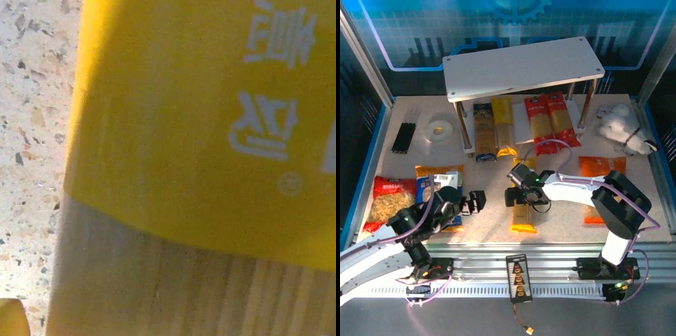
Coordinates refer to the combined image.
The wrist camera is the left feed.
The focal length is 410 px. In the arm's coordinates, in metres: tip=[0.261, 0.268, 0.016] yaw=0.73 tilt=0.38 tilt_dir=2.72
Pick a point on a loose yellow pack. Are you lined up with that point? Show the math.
Loose yellow pack: at (287, 68)
Where the gripper would land: (230, 319)
Error right in the image: about 0.012 m
Error up in the image: about 0.052 m
Image right, in the arm's axes = (cos(yaw), sin(yaw)) = (cos(0.73), sin(0.73)) = (0.745, 0.667)
Image up, in the arm's axes = (-sin(yaw), cos(yaw)) = (-0.667, 0.745)
Move = error right * image right + error up * image up = 0.012 * (0.745, 0.667) + 0.052 * (-0.667, 0.745) = (-0.026, 0.047) m
New position = tip + move = (0.261, 0.268) + (-0.026, 0.047) = (0.235, 0.315) m
Length of the move = sqrt((-0.026)^2 + 0.047^2) = 0.054 m
Lined up (within 0.02 m)? 0.054 >= 0.02, so no
